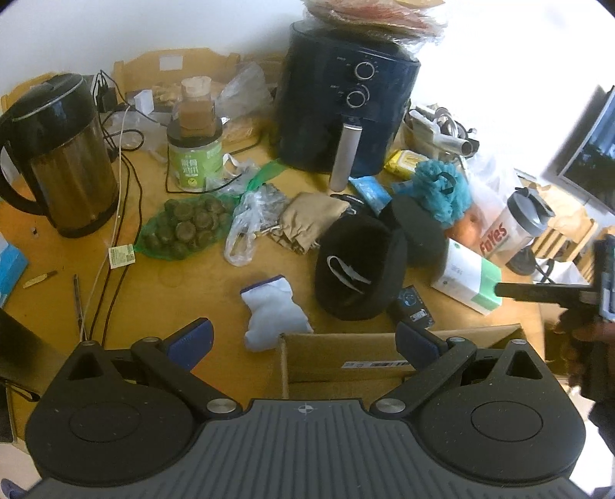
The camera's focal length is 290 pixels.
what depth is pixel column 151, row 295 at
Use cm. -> about 37.1 centimeters
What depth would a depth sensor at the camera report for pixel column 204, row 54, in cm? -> about 63.4 centimeters
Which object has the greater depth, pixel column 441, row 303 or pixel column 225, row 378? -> pixel column 441, row 303
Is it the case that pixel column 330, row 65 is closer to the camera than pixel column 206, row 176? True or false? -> true
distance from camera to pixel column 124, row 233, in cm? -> about 42.0 centimeters
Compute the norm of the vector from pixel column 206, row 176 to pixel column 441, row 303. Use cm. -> about 46.6 centimeters
